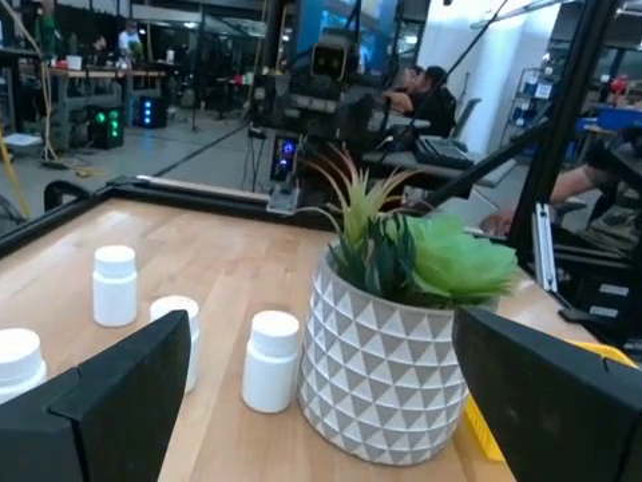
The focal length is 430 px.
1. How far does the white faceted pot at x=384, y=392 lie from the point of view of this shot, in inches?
I'd say 11.0 inches.
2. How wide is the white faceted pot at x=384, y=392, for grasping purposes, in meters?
0.118 meters, roughly.
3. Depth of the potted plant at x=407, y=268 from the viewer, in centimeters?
Depth: 26.5 centimeters.
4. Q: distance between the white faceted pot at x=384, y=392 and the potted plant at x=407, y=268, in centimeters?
8.4 centimeters
